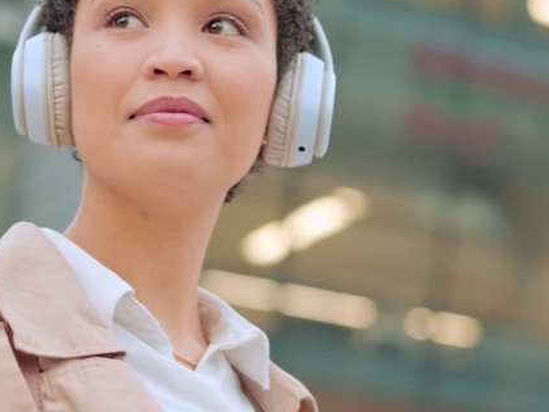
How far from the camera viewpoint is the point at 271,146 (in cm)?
202

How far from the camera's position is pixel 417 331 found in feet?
61.0

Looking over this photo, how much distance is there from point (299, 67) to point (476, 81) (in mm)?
17571

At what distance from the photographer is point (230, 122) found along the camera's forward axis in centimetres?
191

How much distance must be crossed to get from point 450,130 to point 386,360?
8.30 ft

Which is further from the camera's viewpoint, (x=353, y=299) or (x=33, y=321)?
(x=353, y=299)

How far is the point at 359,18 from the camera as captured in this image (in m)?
18.7

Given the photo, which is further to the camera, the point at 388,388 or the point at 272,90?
the point at 388,388

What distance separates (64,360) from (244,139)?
13.1 inches

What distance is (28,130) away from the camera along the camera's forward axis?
6.63 feet

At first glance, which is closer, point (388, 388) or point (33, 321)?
point (33, 321)

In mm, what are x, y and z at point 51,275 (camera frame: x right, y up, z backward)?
(-215, -67, -1838)

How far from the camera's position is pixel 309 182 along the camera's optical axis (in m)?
18.1

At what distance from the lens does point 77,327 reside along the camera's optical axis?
177cm

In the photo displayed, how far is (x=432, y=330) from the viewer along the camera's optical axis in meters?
18.7

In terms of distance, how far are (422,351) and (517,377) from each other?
3.91 ft

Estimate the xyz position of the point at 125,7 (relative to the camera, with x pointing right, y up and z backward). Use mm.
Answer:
(-151, 201, -1928)

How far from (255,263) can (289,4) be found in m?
15.5

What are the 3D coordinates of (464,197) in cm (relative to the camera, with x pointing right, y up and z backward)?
(191, 9, -1927)

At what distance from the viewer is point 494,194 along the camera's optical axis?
1951cm

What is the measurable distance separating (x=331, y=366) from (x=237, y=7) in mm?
16043
